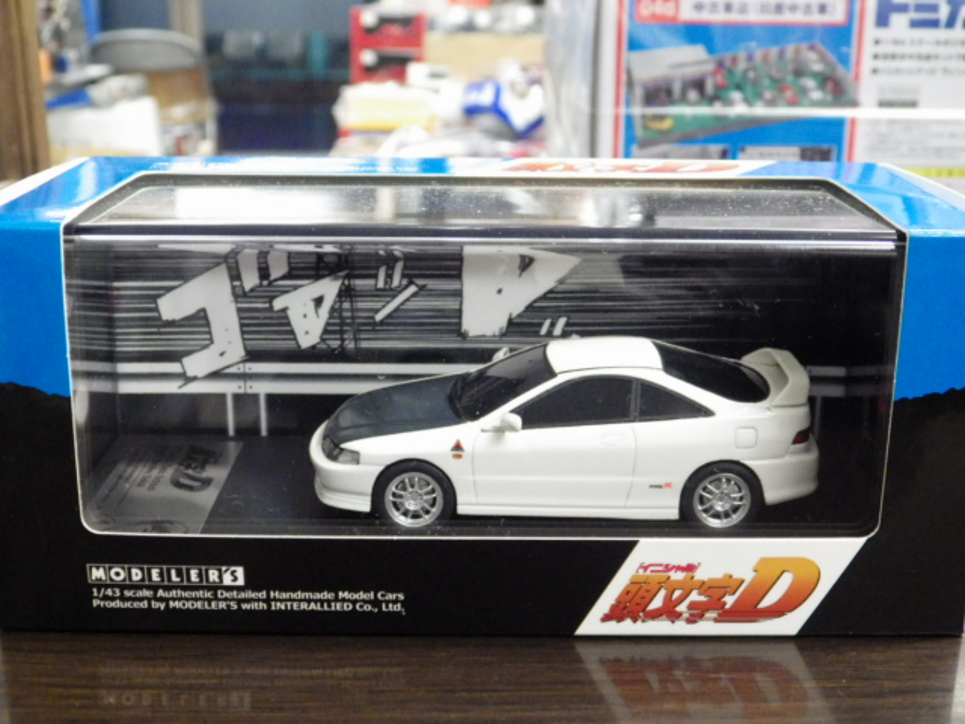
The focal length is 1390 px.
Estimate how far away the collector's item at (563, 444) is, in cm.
28.6
